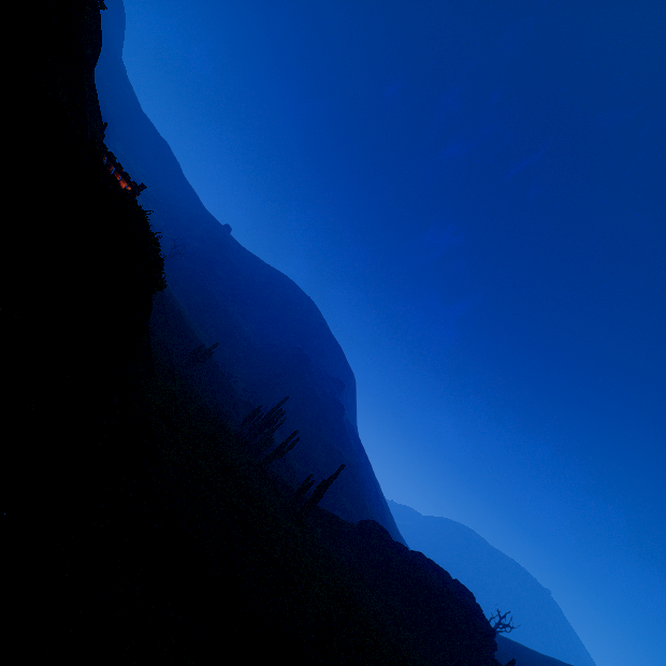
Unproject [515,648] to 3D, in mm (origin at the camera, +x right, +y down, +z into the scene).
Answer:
(34278, 59505, 63986)

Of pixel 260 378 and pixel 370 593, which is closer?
pixel 370 593

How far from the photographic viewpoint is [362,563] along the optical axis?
83.9 feet

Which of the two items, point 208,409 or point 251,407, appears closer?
point 208,409

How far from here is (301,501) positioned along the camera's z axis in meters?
26.8

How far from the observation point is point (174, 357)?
33.7 m

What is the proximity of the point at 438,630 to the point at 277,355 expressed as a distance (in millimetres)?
61776

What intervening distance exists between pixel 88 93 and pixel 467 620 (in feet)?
119

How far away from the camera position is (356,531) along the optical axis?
30.0m

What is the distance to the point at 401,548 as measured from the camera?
29.4 metres

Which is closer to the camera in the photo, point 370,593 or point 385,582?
point 370,593

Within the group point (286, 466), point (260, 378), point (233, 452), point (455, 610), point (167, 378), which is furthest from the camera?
point (260, 378)

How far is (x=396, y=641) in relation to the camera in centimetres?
1422

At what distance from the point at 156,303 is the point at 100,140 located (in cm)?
2380

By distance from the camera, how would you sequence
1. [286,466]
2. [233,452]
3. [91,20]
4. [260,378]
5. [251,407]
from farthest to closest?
[260,378] > [251,407] > [286,466] > [233,452] > [91,20]

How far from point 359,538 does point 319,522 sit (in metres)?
5.88

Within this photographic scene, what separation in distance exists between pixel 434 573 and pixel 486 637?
4.83m

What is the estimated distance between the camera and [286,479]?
1450 inches

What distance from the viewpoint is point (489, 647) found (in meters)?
24.7

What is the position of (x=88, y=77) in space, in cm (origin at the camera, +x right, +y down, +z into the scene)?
(-852, -888, 1214)

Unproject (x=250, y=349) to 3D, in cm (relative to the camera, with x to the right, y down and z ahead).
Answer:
(-1746, 360, 7300)

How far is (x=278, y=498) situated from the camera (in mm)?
19283

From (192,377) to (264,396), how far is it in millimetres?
27323
